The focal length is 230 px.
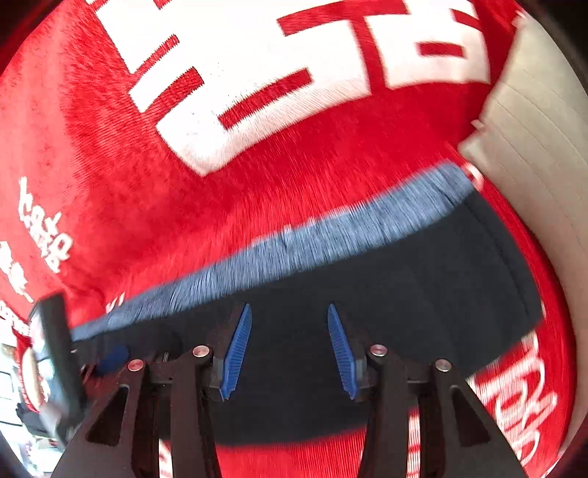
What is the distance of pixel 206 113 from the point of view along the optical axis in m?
0.134

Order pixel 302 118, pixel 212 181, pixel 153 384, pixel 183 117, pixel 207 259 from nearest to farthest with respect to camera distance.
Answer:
1. pixel 153 384
2. pixel 183 117
3. pixel 302 118
4. pixel 212 181
5. pixel 207 259

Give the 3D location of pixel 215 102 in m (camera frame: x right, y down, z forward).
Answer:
(-0.052, -0.104, 0.130)

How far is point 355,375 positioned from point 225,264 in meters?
0.154

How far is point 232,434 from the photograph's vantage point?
0.431 ft

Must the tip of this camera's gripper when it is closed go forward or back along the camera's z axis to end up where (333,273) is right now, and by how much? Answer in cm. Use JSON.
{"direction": "forward", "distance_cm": 3.1}

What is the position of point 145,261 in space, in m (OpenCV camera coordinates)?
(-0.191, 0.015, 0.257)

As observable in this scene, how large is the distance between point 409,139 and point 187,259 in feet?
0.844

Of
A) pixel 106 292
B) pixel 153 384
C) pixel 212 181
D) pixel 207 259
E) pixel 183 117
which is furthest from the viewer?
pixel 106 292

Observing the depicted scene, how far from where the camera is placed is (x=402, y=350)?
12.3cm

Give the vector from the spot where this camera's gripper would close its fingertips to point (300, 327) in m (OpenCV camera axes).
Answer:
(0.006, 0.018, 0.025)

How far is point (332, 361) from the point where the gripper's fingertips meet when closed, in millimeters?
47

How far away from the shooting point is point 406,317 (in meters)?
0.130

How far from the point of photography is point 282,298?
0.167 m

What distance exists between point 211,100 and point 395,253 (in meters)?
0.169

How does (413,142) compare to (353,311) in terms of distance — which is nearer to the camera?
(353,311)

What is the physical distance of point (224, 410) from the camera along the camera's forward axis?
14.2 centimetres

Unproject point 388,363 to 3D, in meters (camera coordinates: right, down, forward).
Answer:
(0.035, 0.040, 0.068)

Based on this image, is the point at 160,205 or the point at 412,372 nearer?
the point at 412,372

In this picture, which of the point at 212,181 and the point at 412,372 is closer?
the point at 412,372

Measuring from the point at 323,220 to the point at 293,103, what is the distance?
9.4 centimetres

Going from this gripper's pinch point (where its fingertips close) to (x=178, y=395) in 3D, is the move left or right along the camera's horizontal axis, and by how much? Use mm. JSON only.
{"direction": "left", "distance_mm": 35}

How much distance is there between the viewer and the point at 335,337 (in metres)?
0.094

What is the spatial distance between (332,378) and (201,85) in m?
0.217

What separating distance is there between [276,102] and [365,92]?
72mm

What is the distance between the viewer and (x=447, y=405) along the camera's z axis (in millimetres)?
44

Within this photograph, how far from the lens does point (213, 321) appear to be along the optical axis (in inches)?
6.98
